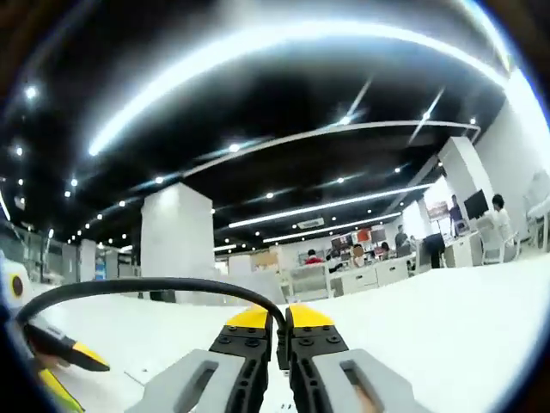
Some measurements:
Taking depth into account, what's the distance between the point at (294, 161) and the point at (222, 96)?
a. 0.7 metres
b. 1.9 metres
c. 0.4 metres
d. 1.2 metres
b

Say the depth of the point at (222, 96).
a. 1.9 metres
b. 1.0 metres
a

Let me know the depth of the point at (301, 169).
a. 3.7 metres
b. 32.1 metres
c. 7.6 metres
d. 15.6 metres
a

